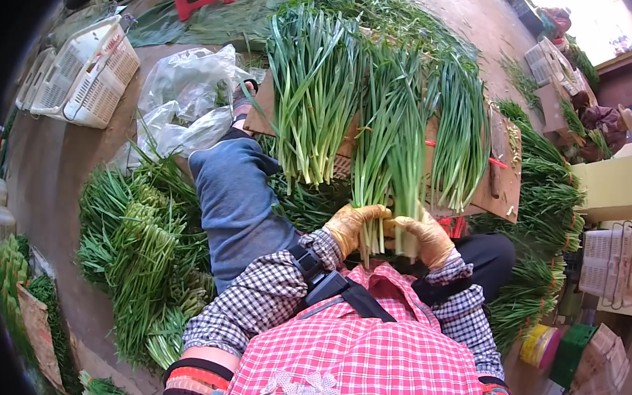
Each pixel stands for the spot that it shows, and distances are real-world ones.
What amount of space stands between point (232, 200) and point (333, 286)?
202 millimetres

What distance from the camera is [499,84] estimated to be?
1094 mm

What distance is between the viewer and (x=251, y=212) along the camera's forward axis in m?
0.363

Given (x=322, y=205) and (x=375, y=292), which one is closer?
(x=375, y=292)

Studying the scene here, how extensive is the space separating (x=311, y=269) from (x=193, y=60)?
0.884 meters

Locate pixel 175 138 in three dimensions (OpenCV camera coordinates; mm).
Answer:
(-459, -197, 636)

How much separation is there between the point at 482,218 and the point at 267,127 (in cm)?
101.4

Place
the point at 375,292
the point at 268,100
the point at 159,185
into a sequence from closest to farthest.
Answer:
the point at 375,292
the point at 268,100
the point at 159,185

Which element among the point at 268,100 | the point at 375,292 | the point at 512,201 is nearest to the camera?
the point at 375,292

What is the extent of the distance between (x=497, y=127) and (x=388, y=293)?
601 mm

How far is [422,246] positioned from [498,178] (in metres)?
0.351

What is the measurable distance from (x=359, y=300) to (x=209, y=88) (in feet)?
2.900

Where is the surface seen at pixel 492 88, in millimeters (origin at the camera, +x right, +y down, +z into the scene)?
(1133, -775, 1091)

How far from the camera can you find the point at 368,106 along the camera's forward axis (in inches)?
17.83

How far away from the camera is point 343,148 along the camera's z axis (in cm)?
44.9

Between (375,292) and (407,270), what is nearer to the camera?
(375,292)

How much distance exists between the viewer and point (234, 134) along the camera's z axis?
0.552m

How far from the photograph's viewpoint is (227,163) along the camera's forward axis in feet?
1.147

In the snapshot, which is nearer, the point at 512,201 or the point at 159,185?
the point at 512,201

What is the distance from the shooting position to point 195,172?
1.255ft

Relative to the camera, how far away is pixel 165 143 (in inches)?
24.71

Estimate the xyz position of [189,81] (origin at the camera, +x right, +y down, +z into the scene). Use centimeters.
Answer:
(-56.2, -51.3, 81.7)

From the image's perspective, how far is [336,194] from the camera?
52.4cm
